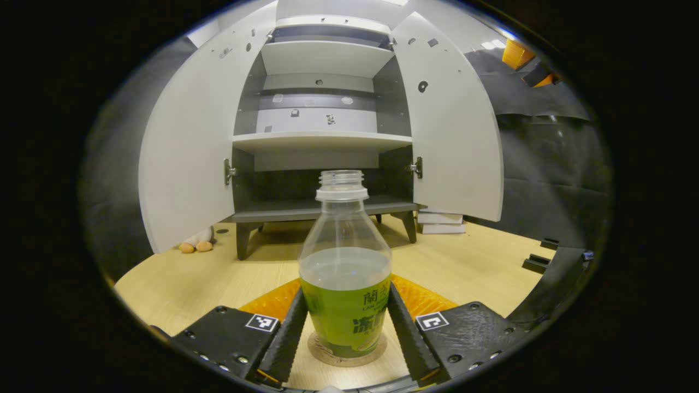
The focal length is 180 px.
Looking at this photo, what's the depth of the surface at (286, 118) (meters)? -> 0.554
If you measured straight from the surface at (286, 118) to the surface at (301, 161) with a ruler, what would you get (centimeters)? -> 20.9
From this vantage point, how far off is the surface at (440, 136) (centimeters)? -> 31.6
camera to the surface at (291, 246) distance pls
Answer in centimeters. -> 45.8
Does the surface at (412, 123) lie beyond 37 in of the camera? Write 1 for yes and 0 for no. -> 0
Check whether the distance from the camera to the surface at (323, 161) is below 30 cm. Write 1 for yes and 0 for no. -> 0
